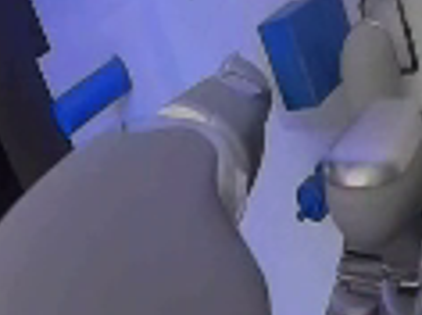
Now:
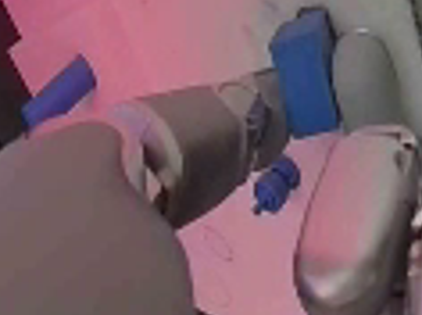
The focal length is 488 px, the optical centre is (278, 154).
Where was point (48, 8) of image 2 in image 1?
[84, 11]
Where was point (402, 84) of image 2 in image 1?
out of view
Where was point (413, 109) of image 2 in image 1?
out of view
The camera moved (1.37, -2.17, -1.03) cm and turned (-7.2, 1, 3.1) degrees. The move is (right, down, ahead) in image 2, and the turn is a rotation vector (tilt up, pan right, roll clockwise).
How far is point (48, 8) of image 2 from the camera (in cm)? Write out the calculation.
In image 1: (84, 11)
Lens distortion: too large to triangulate
Estimated depth ≈ 25.4 cm
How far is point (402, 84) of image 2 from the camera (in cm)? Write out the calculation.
In image 1: out of view, so can't triangulate
Estimated depth ≈ 12.7 cm
